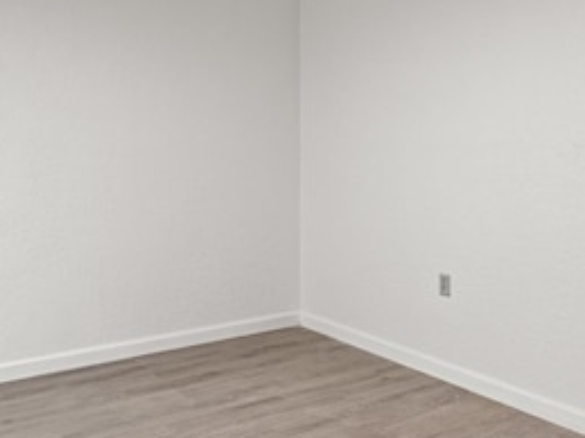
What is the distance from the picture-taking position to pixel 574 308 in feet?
10.6

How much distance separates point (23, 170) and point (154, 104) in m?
0.87

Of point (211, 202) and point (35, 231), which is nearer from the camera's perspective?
point (35, 231)

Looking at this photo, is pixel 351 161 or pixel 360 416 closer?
pixel 360 416

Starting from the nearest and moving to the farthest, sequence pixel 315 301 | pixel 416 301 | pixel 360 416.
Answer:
pixel 360 416 → pixel 416 301 → pixel 315 301

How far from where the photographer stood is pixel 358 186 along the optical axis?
440 cm

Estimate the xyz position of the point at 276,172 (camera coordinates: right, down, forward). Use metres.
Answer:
(-0.11, -0.33, 4.74)

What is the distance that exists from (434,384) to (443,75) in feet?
5.39

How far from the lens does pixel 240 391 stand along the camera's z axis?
12.0 ft

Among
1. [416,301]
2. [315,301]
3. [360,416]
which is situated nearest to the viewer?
[360,416]

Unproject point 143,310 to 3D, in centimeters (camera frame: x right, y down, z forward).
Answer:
(-90, 54, 423)

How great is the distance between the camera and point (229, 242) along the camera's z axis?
4.57m

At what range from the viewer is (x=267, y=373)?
395 cm

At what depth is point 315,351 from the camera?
172 inches

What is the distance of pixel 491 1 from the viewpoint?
3460 millimetres

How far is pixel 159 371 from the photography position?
3960 millimetres

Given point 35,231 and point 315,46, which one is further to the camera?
point 315,46

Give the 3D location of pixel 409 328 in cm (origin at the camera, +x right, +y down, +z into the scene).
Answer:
(66, 61, 409)

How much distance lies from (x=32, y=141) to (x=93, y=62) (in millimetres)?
573

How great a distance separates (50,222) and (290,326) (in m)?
1.83

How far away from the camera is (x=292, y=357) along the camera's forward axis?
13.9 ft

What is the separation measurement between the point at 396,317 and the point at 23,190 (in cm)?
223

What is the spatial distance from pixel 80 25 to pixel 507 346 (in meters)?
2.84
